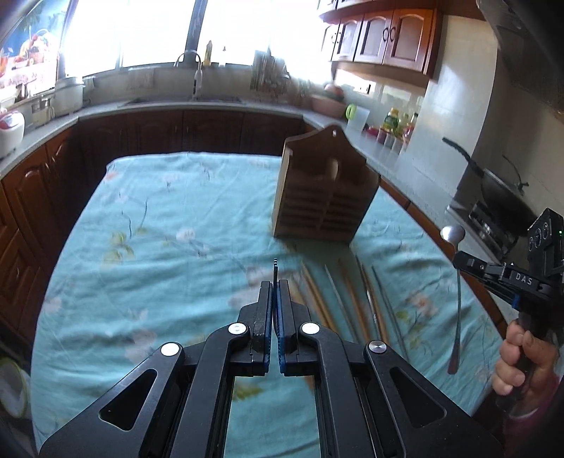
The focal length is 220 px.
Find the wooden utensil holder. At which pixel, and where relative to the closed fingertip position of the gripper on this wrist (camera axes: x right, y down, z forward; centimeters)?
(326, 197), offset (7.9, -8.4, 17.5)

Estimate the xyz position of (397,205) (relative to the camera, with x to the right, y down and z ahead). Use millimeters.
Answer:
(361, -74, 550)

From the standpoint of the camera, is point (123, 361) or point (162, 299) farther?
point (162, 299)

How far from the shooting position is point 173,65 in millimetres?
1146

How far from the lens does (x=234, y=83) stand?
4.446 feet

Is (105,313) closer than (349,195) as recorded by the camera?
Yes

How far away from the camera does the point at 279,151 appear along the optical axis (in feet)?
4.30

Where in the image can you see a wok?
(500,197)

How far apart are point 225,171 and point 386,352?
0.49 meters

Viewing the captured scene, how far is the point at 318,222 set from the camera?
1.098 ft

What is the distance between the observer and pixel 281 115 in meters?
1.16

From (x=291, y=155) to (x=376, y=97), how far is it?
4.875ft

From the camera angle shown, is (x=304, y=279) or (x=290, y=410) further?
(x=304, y=279)

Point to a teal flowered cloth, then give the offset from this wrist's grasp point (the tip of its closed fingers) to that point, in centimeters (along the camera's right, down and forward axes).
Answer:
(159, 229), offset (-17.5, -3.8, 17.9)

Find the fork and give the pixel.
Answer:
[274,269]

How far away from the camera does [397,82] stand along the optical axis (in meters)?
1.00

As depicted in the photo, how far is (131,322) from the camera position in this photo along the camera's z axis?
0.621ft

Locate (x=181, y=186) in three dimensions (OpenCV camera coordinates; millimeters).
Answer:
(-184, -92, 415)

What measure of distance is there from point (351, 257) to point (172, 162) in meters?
0.46

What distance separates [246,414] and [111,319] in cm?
17.5

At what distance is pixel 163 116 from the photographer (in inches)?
38.61

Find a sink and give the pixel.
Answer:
(194,98)
